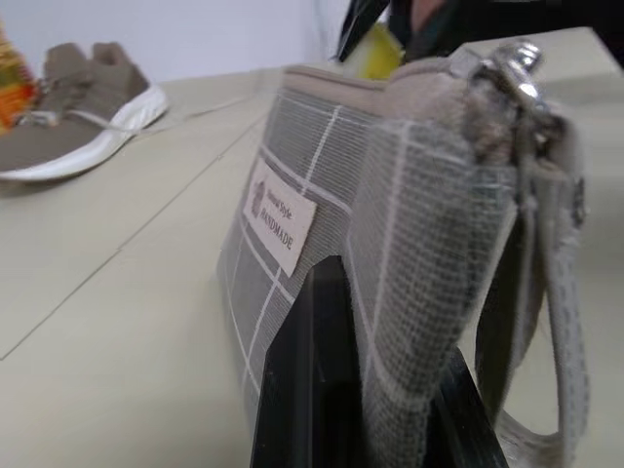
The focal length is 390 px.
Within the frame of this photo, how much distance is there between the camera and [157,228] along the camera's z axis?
0.305 m

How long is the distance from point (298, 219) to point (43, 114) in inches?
18.08

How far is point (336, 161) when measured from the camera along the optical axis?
10.7 centimetres

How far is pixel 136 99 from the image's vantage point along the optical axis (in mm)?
521

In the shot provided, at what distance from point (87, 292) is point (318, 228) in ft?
0.700

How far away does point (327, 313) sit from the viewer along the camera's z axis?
6.6 centimetres

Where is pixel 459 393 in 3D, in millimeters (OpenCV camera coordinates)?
(24, 24, 61)

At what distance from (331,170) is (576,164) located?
61mm

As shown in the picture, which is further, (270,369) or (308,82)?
(308,82)

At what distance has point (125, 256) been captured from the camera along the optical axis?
0.926ft

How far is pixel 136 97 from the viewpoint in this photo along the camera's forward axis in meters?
0.525

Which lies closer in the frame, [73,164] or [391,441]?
[391,441]

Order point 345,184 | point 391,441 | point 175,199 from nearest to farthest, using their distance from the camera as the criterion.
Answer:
point 391,441, point 345,184, point 175,199

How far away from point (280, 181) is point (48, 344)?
185 mm

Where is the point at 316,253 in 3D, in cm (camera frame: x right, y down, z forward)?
(0.2, 0.4, 10.9)

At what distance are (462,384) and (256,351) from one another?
0.285 feet

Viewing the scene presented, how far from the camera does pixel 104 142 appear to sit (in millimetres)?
459

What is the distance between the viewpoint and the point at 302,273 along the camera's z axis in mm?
113

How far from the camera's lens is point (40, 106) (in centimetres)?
45.5

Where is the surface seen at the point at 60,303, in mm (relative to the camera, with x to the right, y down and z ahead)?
(-164, 42, 254)

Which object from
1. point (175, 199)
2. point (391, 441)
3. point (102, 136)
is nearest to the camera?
point (391, 441)

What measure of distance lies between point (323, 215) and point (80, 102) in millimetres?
469
